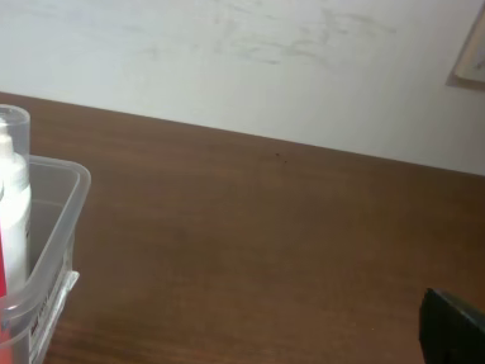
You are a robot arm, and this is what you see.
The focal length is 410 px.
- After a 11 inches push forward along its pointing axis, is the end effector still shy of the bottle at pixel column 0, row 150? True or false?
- false
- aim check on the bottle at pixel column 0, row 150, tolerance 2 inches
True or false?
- false
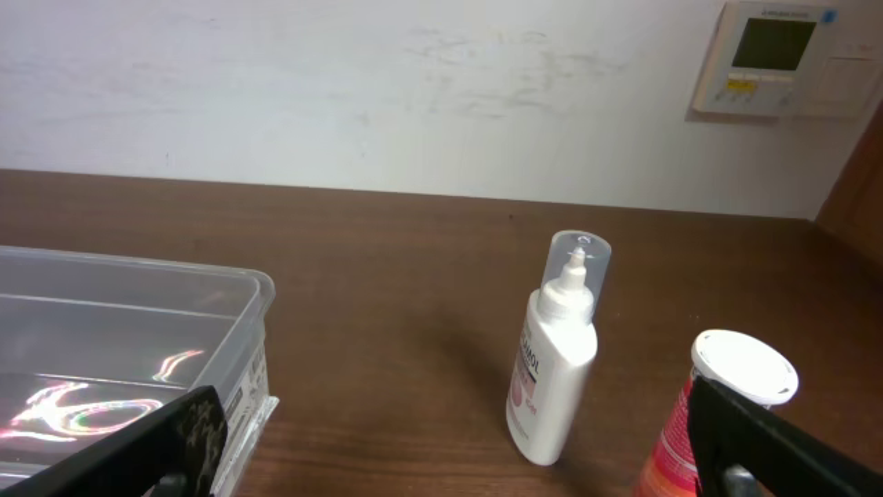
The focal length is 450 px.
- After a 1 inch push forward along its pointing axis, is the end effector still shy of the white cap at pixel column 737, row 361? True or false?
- true
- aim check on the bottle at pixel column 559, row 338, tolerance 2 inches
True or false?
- false
